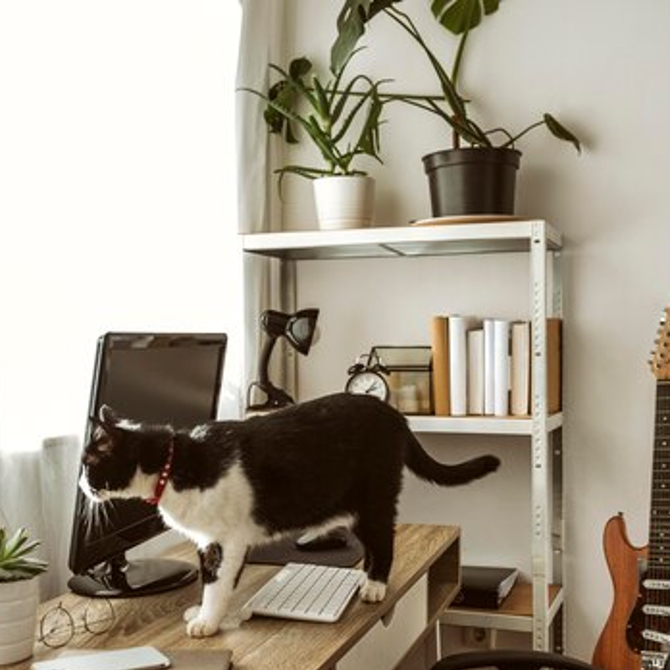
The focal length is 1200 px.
how far apart the electric guitar at [655, 561] and the computer monitor at [151, 399]
A) 2.3m
B) 1.1m
B
Can you tell how far the white keyboard is from the camera?
A) 3.0m
B) 1.9m
B
Which of the computer monitor and the electric guitar is at the greater distance from the camera?
A) the electric guitar
B) the computer monitor
A
